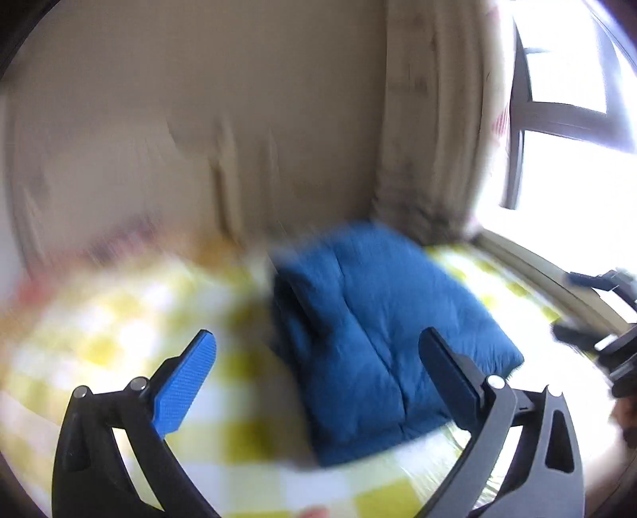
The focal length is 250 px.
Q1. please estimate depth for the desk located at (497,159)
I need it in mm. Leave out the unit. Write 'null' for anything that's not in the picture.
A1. null

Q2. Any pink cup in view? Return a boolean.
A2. False

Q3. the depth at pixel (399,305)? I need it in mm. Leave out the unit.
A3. 240

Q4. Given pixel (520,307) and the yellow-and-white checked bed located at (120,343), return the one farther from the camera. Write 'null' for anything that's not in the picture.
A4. pixel (520,307)

